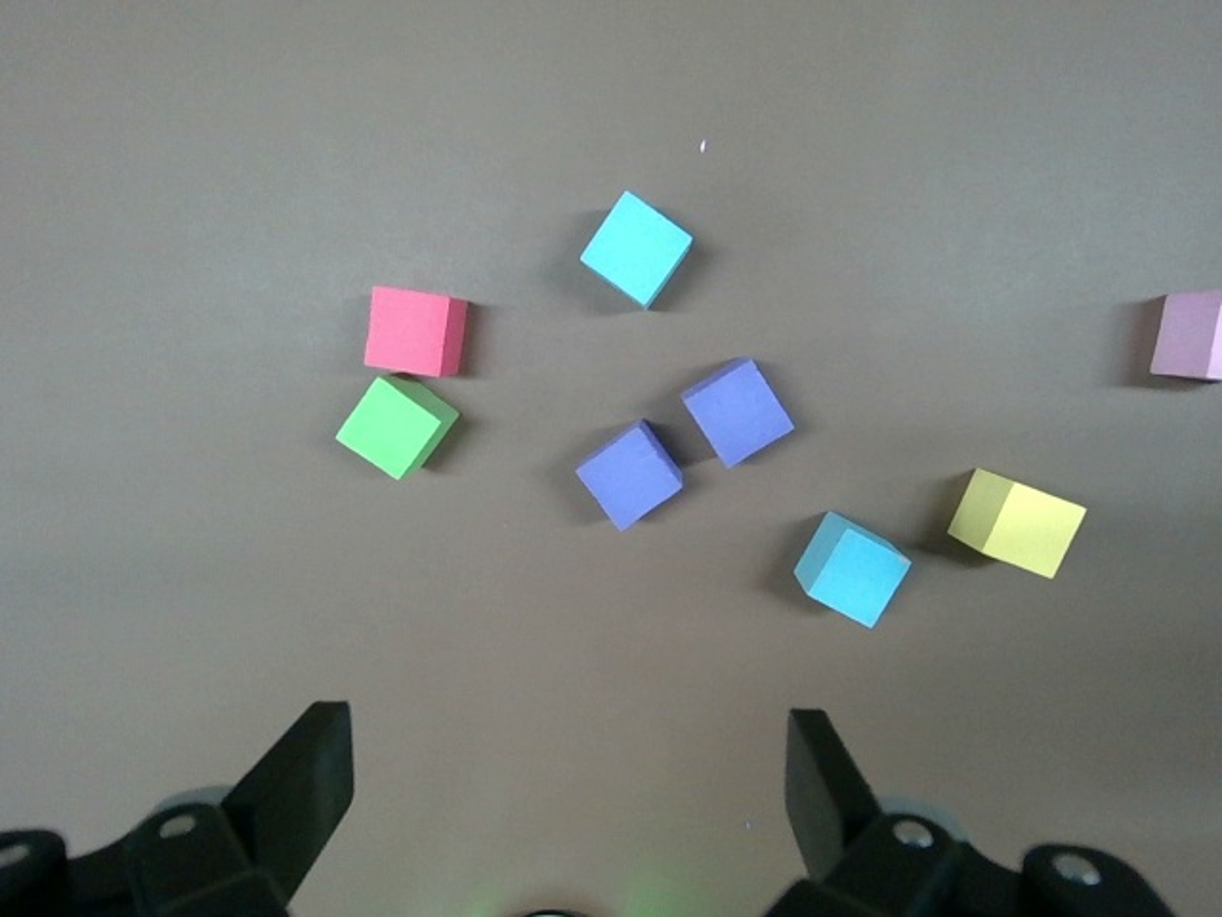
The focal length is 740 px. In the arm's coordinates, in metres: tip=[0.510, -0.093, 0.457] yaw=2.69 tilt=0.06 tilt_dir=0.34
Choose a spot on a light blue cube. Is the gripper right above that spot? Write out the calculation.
Light blue cube: pixel (638, 247)
Going straight down, the gripper lands at: (626, 478)
Offset right in the picture ≈ 0.012 m
Offset up in the picture ≈ 0.170 m
Picture right, in the arm's axes = (cos(yaw), sin(yaw)) = (cos(2.69), sin(2.69)) = (-0.900, 0.436)
Picture up, in the arm's axes = (-sin(yaw), cos(yaw)) = (-0.436, -0.900)
Move = offset right × picture right + offset up × picture up = 0.012 × (-0.900, 0.436) + 0.170 × (-0.436, -0.900) = (-0.085, -0.148) m
Goal = tip + move = (0.510, -0.093) + (-0.085, -0.148) = (0.425, -0.241) m
Length of the move = √((-0.085)² + (-0.148)²) = 0.171 m
Lined up (within 0.02 m)? 0.171 ≥ 0.02, so no
